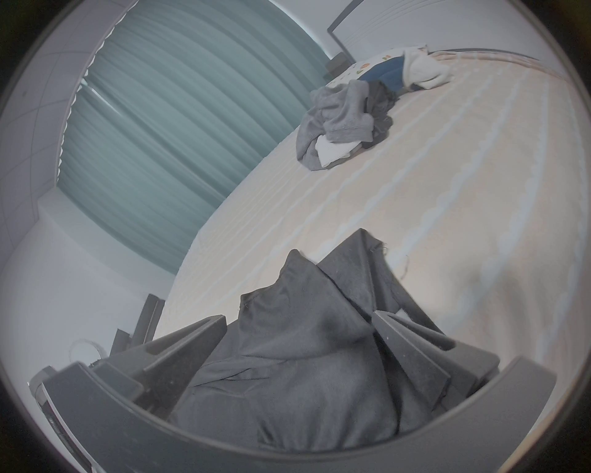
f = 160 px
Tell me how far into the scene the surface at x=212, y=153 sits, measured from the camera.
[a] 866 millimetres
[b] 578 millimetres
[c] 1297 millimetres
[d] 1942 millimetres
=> [c] 1297 millimetres
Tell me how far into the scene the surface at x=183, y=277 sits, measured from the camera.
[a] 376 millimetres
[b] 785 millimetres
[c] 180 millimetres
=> [b] 785 millimetres
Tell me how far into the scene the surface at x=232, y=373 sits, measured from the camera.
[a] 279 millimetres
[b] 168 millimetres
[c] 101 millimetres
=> [b] 168 millimetres
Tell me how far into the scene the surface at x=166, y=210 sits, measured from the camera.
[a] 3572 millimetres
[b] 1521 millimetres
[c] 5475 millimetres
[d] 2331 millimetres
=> [b] 1521 millimetres
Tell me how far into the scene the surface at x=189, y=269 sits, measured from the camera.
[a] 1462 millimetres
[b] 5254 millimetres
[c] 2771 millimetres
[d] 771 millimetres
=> [d] 771 millimetres
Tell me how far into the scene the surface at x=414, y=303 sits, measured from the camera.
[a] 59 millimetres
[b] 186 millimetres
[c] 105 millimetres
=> [c] 105 millimetres
